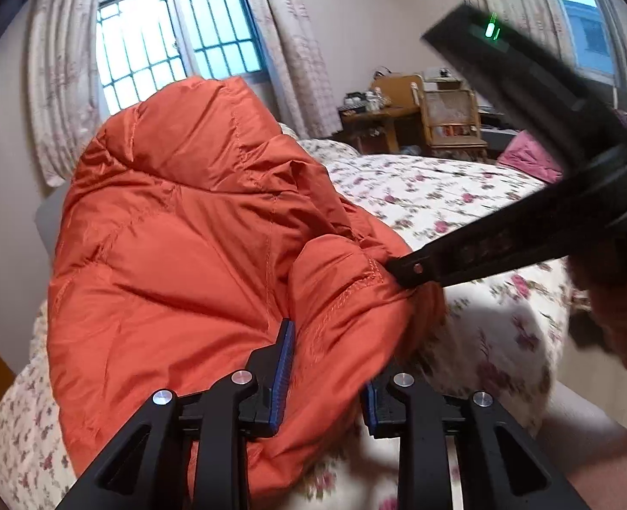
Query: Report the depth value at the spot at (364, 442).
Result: 12.0 cm
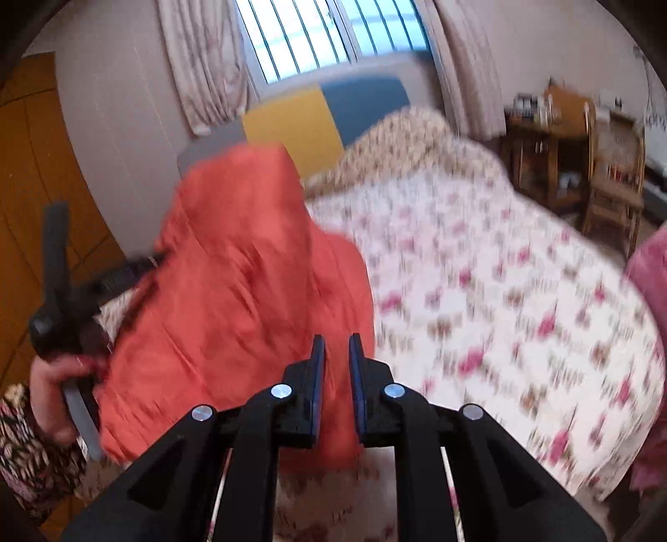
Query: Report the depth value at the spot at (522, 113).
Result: 91.7 cm
